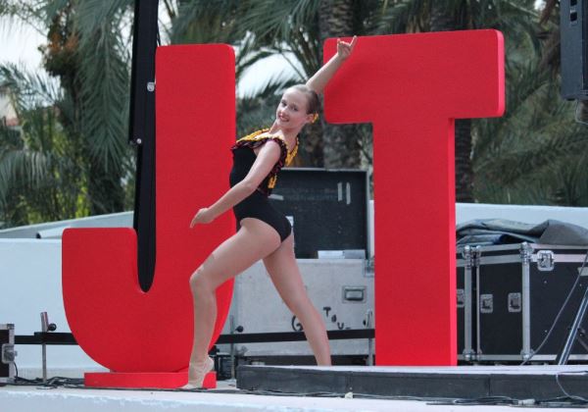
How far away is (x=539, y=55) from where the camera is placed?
36.1 m

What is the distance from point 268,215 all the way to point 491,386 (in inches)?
109

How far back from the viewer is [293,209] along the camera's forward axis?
18512 millimetres

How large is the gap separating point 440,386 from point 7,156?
32320 mm

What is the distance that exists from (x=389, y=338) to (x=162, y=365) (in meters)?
1.34

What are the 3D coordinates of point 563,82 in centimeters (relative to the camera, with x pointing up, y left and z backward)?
(63, -139, -1180)

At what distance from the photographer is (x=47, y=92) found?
1668 inches

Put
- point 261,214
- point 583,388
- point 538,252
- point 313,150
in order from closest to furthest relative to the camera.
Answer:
1. point 583,388
2. point 261,214
3. point 538,252
4. point 313,150

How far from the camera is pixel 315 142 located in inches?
1521

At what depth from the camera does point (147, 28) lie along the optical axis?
13601 millimetres

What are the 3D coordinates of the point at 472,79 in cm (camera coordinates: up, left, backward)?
(71, -100, -1288)

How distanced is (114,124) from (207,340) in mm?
26312

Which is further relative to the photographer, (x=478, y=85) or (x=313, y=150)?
(x=313, y=150)

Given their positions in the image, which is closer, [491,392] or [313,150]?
[491,392]

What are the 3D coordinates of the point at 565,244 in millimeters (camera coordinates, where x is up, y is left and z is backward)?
(-275, -1931, -16299)

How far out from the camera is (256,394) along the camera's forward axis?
35.4 feet

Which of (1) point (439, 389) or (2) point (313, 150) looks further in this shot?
(2) point (313, 150)

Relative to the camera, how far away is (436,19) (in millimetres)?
32044

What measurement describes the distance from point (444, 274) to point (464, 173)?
22.6 m

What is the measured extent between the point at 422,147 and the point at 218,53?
4.21ft

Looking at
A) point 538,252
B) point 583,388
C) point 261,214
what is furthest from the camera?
point 538,252

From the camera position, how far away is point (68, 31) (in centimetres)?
4195

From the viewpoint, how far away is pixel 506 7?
3379 cm
